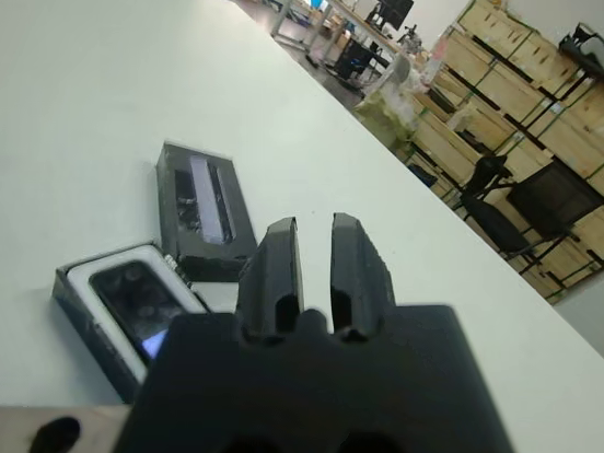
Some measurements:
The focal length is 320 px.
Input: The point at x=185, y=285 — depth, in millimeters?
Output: 177 mm.
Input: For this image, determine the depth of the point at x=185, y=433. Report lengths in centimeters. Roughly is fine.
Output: 4 cm.
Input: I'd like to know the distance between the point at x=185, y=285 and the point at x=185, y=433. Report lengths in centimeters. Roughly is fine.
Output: 14 cm.
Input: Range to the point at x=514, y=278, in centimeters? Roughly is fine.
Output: 53 cm.
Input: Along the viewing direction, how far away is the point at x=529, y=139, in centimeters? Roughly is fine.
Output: 244 cm.
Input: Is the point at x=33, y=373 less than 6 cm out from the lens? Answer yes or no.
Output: No.
